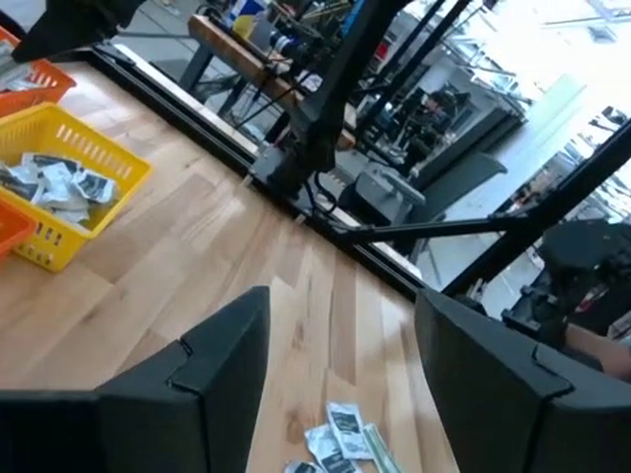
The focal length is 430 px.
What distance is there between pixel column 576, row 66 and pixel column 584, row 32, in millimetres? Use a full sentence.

The Euclidean distance from pixel column 576, row 66 to pixel column 584, row 32 measures 296 millimetres.

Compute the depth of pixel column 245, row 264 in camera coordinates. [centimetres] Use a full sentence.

In camera coordinates, pixel column 245, row 264 has a depth of 51.3 centimetres.

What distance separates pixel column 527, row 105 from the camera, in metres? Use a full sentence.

The camera sees pixel column 527, row 105 at a depth of 4.213 metres.

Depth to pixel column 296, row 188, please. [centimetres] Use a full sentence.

In camera coordinates, pixel column 296, row 188 has a depth of 71.6 centimetres.

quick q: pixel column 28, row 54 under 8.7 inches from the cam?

No

